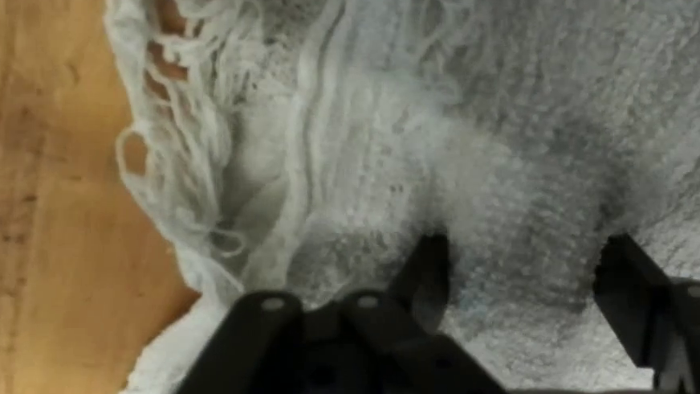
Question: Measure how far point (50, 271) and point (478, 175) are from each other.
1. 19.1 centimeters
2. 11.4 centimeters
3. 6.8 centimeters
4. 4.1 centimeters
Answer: 2. 11.4 centimeters

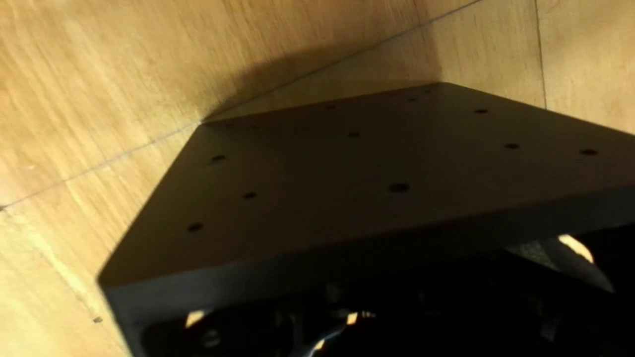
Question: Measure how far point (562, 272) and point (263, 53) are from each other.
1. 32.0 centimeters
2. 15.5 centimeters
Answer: 2. 15.5 centimeters

